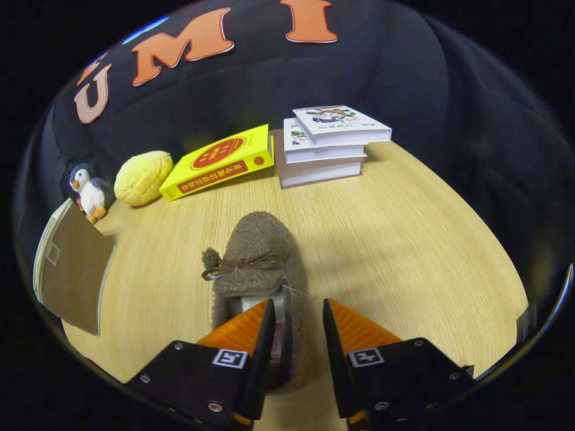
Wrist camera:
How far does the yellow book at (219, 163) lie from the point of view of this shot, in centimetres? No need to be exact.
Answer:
Depth: 35 cm.
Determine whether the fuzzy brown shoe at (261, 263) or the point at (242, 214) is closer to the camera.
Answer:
That's the fuzzy brown shoe at (261, 263).
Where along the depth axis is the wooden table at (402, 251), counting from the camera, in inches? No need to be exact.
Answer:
8 in.
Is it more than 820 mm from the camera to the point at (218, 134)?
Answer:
no
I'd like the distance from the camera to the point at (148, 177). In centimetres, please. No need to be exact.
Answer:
That's 36 cm.
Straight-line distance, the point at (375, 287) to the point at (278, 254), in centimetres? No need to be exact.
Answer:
Around 12 cm, point to point.
